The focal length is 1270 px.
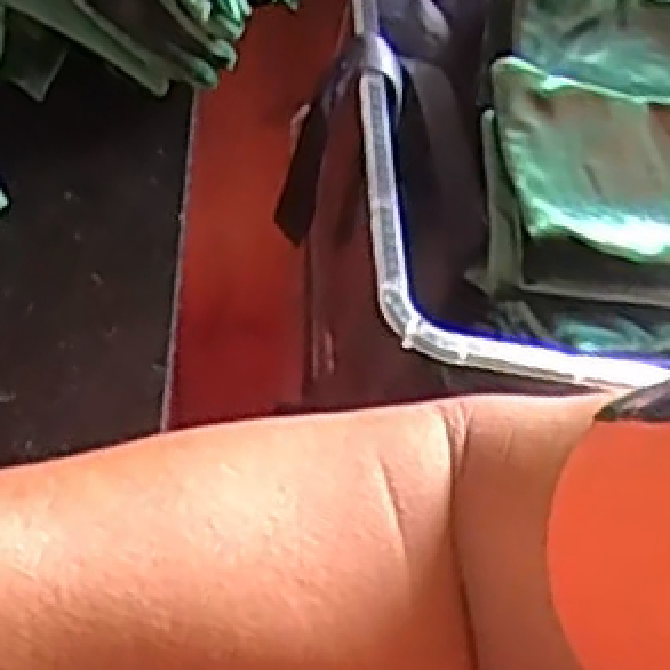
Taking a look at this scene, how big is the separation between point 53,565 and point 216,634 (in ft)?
0.142

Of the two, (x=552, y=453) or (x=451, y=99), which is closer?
(x=552, y=453)

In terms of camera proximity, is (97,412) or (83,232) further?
(83,232)

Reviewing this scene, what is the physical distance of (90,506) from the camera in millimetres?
311

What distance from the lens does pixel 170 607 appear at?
308mm

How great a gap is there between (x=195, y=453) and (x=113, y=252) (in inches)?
5.82

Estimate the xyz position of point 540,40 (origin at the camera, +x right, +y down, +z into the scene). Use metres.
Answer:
(0.093, -0.133, 0.569)

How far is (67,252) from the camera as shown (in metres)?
0.462

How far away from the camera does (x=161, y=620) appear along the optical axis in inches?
12.07

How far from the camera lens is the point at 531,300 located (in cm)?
47.8

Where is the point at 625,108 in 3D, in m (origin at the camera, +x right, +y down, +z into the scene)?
(0.118, -0.092, 0.518)

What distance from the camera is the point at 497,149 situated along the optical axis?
0.507 meters

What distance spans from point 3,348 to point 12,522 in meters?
0.140

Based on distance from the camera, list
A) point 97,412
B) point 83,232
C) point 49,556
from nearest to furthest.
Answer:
1. point 49,556
2. point 97,412
3. point 83,232

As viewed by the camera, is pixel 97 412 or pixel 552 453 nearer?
pixel 552 453

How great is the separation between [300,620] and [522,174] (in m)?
0.219

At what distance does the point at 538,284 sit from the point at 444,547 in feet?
0.513

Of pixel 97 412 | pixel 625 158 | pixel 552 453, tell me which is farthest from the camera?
pixel 625 158

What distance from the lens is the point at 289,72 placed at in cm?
85.1

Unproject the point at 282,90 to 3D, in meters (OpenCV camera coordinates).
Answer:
(-0.036, -0.169, 0.866)

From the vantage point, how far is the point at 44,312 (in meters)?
0.443

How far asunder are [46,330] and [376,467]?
15.0 centimetres

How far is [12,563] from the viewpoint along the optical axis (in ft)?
0.964
